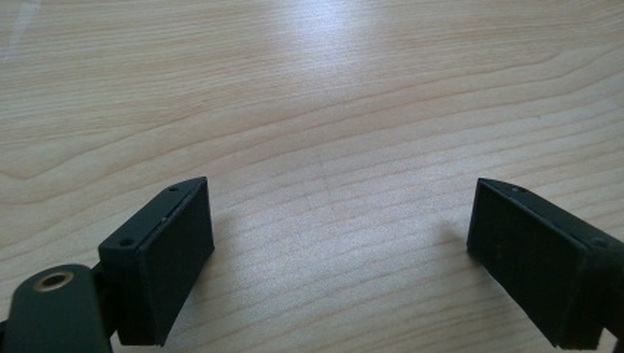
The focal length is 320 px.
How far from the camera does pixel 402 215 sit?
0.106 meters

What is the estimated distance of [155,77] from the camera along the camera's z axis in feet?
0.442

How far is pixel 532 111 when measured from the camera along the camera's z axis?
0.417ft

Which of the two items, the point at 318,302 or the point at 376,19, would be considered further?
the point at 376,19

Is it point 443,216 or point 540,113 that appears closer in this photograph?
point 443,216

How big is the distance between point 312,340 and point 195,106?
3.77 inches

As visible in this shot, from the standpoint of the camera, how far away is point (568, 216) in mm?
66

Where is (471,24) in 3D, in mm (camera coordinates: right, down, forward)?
(76, -73, 151)

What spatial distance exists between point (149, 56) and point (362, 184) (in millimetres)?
110

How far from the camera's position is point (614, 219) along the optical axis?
10.6cm

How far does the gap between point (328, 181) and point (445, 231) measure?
0.042 meters

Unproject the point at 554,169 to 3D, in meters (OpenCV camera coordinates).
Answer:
(0.087, -0.002, 0.115)

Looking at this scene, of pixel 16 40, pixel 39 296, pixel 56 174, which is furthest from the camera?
pixel 16 40

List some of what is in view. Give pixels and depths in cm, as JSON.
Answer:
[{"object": "tabletop", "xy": [331, 133], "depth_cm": 12.2}]

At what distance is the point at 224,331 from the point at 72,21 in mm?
161

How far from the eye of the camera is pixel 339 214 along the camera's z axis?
0.106 m

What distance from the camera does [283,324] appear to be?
9.1 cm

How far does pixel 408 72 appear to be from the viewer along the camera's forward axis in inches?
5.37
